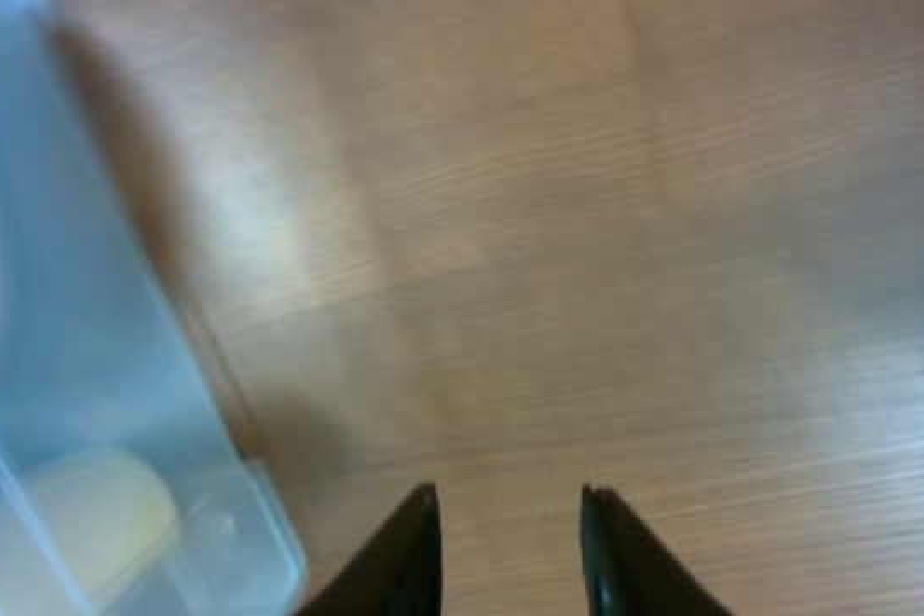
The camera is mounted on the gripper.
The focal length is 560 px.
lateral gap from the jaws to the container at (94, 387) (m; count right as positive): -0.205
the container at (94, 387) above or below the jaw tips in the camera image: above
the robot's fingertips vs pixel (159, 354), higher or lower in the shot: lower
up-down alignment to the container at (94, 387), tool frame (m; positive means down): 0.072
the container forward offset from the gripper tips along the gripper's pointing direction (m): 0.148
